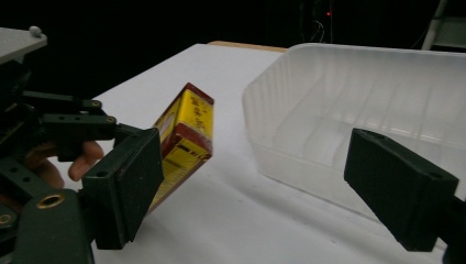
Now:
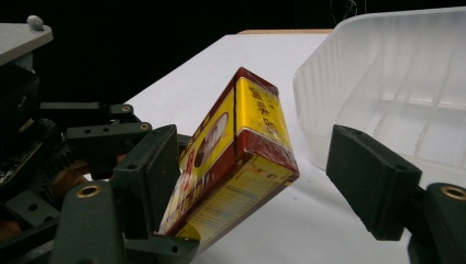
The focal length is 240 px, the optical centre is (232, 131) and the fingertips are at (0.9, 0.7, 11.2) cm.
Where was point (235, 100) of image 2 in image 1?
[179, 104]
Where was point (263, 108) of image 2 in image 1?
[197, 111]
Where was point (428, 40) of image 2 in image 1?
[358, 70]
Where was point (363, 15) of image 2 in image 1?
[308, 44]
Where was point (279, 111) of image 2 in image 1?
[210, 115]
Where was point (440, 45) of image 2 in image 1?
[366, 75]
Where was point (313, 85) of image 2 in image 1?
[261, 100]
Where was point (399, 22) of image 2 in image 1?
[337, 53]
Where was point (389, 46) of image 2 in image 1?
[329, 72]
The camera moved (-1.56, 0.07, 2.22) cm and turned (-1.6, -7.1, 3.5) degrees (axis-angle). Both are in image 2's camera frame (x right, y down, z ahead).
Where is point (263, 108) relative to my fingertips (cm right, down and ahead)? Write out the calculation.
Match in image 1: (197, 111)
Lens distortion: small
Without the rotation = (197, 111) rotated by (1.6, 7.1, -3.5) degrees = (226, 106)
Shift in x = 226 − 263 = -37 px
Pixels from centre = 226 − 232 = -6 px
Depth = (focal length × move right − pixels from centre × move ahead) / shift = (240 × (-1.56) − (-6) × 2.22) / (-37) = (-374.4 − (-13.32)) / (-37) = -361.08 / (-37) = 9.8 cm
Right of the camera = (x − centre x) × depth / focal length = (263 − 232) × 9.8 / 240 = 1.3 cm
Down from the camera = (y − centre y) × depth / focal length = (108 − 131) × 9.8 / 240 = -0.9 cm
From the fingertips = (right, down, depth) − fingertips = (1.3, -0.9, 9.8) − (0.9, 0.7, 11.2) = (0.4, -1.6, -1.4) cm
Would the fingertips close on that exact spot? no
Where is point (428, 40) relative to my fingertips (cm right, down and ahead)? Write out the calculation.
Match in image 1: (358, 70)
Lens distortion: small
Without the rotation = (358, 70) rotated by (1.6, 7.1, -3.5) degrees = (395, 49)
Shift in x = 395 − 428 = -33 px
Pixels from centre = 395 − 232 = 163 px
Depth = (focal length × move right − pixels from centre × move ahead) / shift = (240 × (-1.56) − 163 × 2.22) / (-33) = (-374.4 − 361.86) / (-33) = -736.26 / (-33) = 22.3 cm
Right of the camera ≈ 18.4 cm
Down from the camera ≈ -8.6 cm
From the fingertips = (right, down, depth) − fingertips = (18.4, -8.6, 22.3) − (0.9, 0.7, 11.2) = (17.5, -9.3, 11.1) cm
Would the fingertips close on that exact spot? no
